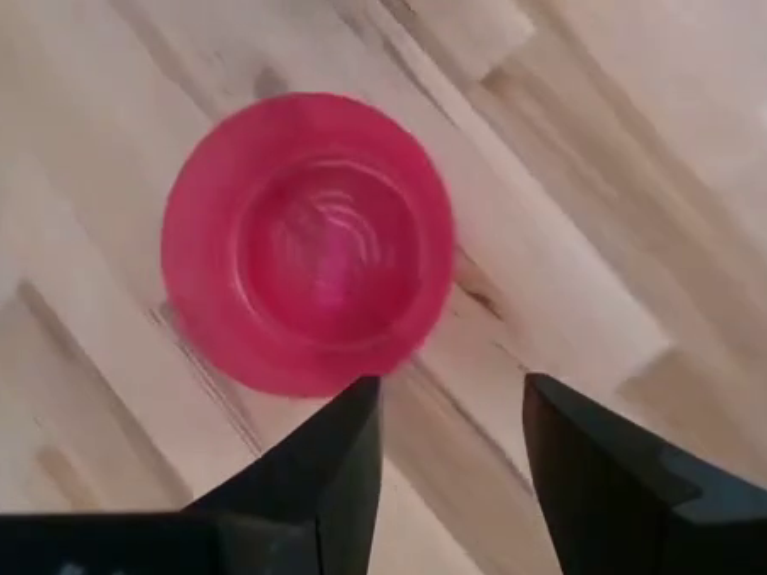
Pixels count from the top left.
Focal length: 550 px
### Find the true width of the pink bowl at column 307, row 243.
139 millimetres

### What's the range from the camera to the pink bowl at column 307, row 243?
258 millimetres

